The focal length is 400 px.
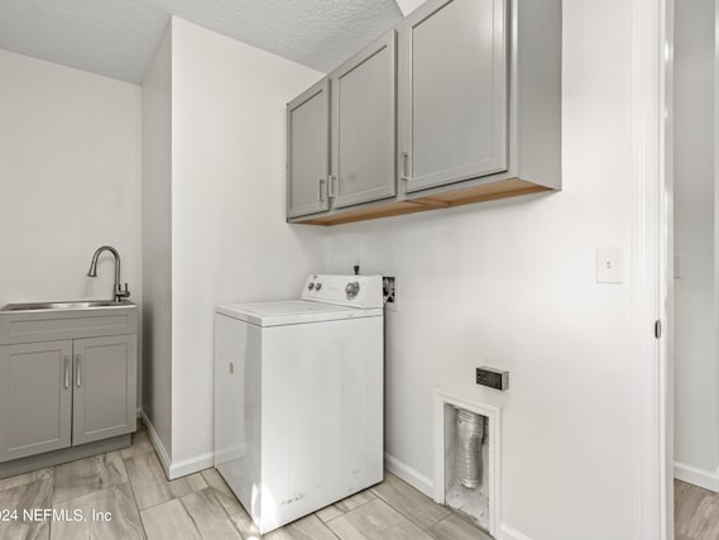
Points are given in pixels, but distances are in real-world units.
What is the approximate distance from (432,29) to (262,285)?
5.40 ft

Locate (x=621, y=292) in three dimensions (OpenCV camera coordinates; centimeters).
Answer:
(86, 7, 126)

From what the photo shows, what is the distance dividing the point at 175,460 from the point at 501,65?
7.81ft

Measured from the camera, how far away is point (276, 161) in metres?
2.52

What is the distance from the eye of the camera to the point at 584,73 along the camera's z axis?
4.45 ft

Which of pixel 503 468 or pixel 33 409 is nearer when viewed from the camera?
pixel 503 468

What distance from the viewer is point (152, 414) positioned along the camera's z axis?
2.65m

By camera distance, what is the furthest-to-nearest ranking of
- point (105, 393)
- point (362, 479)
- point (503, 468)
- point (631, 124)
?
1. point (105, 393)
2. point (362, 479)
3. point (503, 468)
4. point (631, 124)

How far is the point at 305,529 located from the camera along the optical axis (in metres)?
1.73

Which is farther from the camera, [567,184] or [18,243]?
[18,243]

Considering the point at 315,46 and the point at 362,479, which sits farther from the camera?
the point at 315,46

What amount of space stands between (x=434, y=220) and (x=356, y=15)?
119 cm

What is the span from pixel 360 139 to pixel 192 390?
1.62 metres

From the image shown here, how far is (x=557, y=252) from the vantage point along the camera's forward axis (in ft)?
4.65

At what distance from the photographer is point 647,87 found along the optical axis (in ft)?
3.97

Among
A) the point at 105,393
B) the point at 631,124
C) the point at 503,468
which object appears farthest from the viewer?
the point at 105,393

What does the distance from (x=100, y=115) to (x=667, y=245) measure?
3.38 metres

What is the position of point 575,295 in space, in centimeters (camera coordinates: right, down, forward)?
(77, 9, 137)

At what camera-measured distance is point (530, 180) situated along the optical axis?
4.26 ft

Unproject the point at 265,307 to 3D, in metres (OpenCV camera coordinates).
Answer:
(-0.48, 0.20, 2.07)

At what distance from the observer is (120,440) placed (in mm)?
2489

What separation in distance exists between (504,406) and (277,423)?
960mm

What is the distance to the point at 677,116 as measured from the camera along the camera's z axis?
2083mm
